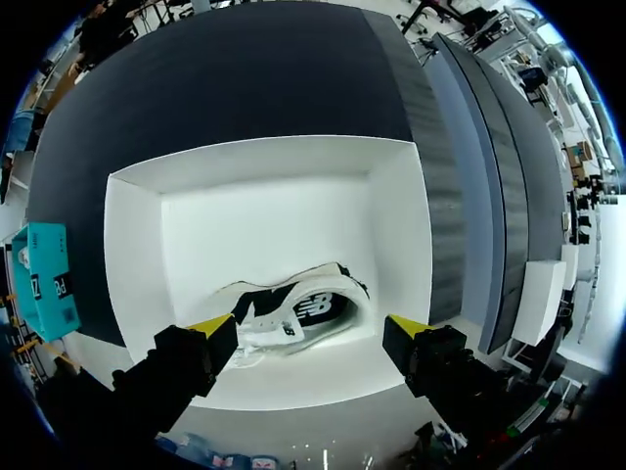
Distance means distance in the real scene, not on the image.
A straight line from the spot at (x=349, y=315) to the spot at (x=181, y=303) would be 279 millimetres long.
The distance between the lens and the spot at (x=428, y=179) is 360 millimetres.
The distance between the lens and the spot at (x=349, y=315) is 264 millimetres.
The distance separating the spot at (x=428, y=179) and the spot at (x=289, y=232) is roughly 299 millimetres.
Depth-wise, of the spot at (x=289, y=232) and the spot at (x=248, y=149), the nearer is the spot at (x=248, y=149).
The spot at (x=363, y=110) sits 338 millimetres from the camera.
